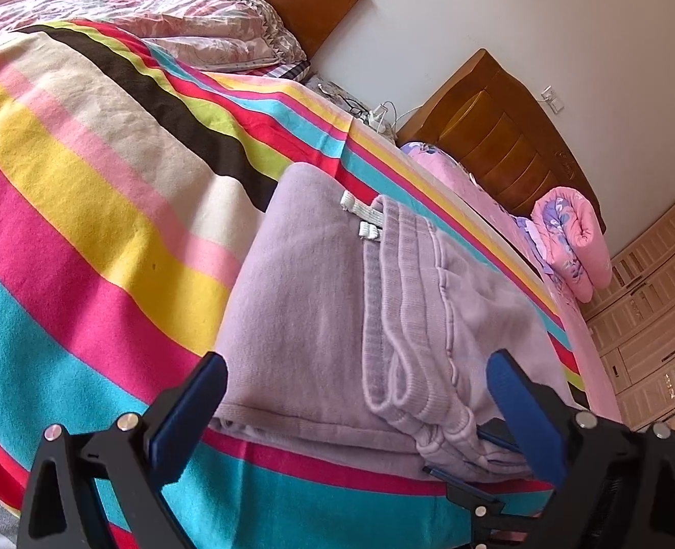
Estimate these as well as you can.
Which is closer: the lilac pants @ (308, 298), the spot at pixel (366, 159)?
lilac pants @ (308, 298)
The bed @ (104, 216) nearer to the lens than the spot at pixel (541, 431)?
No
Who's closer to the camera, the spot at pixel (109, 366) or the spot at pixel (192, 55)?
spot at pixel (109, 366)
For this image, is the camera closer to the spot at pixel (167, 417) or not, when compared with the spot at pixel (261, 249)?
Yes
Guess how far the spot at pixel (156, 143) is from the lens. I need it in cm. Leave out the unit.
19.1
Measure the straight-line distance from the lilac pants @ (308, 298) to the bed @ (104, 216). I need it in cm. Leave out the unit.
12.8
